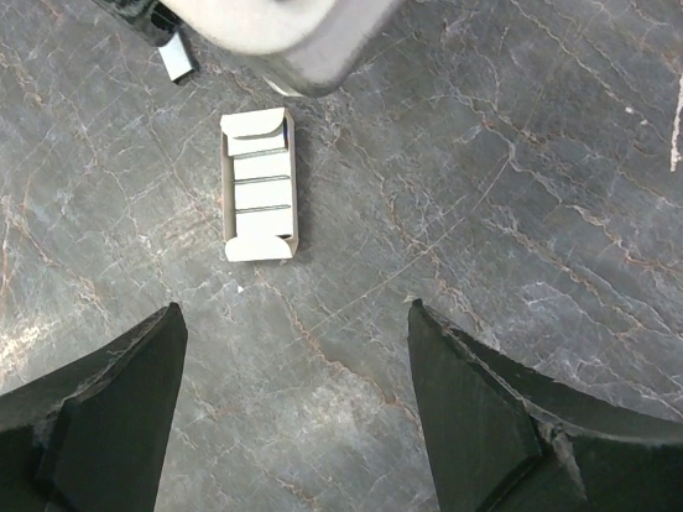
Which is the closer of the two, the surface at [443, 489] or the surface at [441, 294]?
the surface at [443, 489]

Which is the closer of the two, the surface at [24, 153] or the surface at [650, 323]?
the surface at [650, 323]

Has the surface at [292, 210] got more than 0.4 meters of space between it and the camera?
no

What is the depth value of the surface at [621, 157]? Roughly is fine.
approx. 0.21 meters

